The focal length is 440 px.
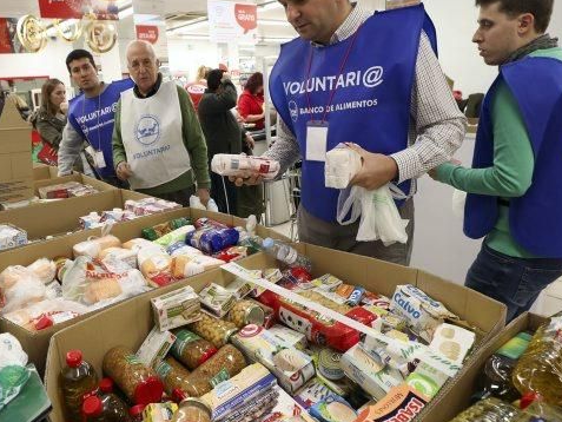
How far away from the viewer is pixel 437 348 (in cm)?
115

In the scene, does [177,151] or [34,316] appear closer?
[34,316]

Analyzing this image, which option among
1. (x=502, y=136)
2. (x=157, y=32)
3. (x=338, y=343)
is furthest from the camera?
(x=157, y=32)

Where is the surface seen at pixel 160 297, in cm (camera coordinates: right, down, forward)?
(-37, 26, 129)

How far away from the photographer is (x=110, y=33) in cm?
672

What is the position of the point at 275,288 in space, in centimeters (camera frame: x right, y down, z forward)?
(-3, 23, 133)

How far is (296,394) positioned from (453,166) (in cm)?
103

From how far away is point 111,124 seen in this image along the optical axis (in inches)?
116

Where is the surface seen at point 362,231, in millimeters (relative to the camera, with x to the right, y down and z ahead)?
(250, 66, 1456)

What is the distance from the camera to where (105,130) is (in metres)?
2.97

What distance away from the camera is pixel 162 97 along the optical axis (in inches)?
107

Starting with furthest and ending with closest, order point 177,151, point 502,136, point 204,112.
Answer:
point 204,112, point 177,151, point 502,136

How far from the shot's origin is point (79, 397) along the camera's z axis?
3.28 feet

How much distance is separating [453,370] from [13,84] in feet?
53.7

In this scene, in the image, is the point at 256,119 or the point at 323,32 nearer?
the point at 323,32

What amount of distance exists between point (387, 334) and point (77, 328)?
0.82 metres

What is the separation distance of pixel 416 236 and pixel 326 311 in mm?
2428

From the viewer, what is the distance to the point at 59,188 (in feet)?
8.96

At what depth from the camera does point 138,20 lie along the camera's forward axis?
11.4 meters

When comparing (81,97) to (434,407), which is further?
(81,97)

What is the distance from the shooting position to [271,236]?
5.81ft

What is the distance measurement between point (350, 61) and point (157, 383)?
47.8 inches

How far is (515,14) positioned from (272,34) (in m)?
18.3
